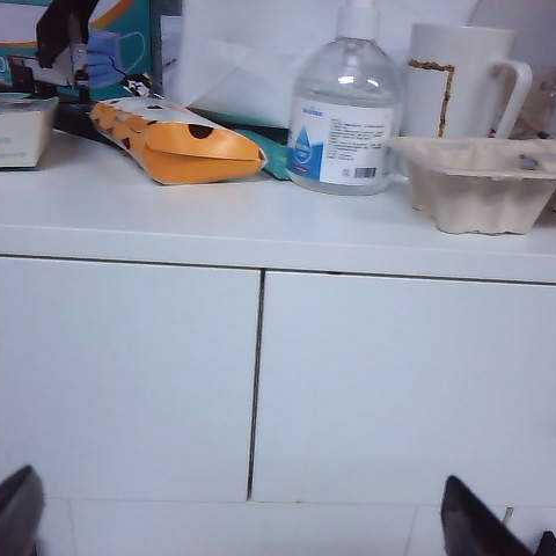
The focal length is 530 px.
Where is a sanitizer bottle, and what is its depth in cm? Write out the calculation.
Pixel: (342, 111)
Opposite edges: (293, 90), (399, 101)
Apparent span = √((399 − 293)² + (101 − 90)²) = 107 px
True span ≈ 7.7 cm
Depth = focal length × true span ÷ apparent span = 530 × 7.7 ÷ 107 = 38.1 cm
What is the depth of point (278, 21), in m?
0.473
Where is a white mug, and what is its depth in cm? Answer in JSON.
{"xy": [467, 82], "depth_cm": 41.9}
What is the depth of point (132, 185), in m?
0.372
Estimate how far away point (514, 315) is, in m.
0.327
